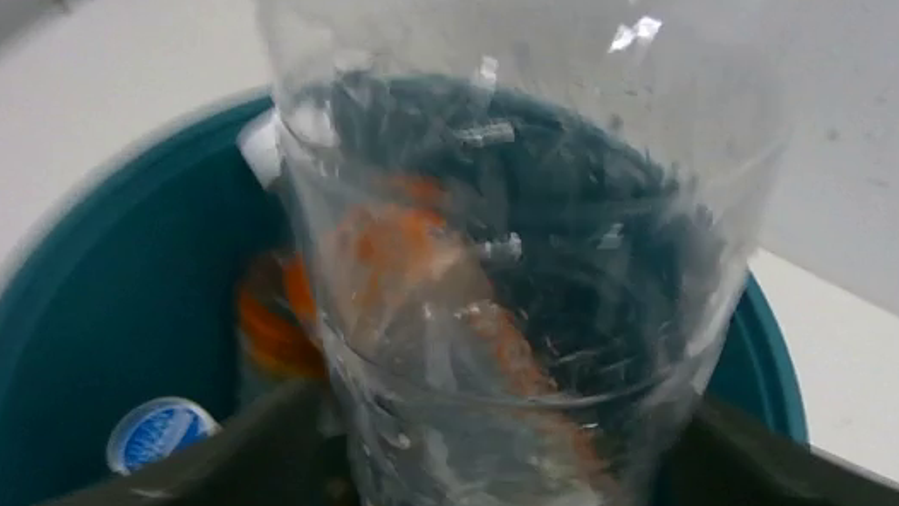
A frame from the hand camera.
> The blue-printed cap at (159, 433), left of the hand or right of it? Tell me briefly.
Going by the photo, left.
> In 3D, how far are the fingertips from the orange bottle at (265, 323)? (in m) Tell me briefly.
My estimate: 0.150 m.
> Estimate the distance between the camera and the blue-printed cap at (159, 433). (in m) Tell me briefly.
I'd say 0.205 m.
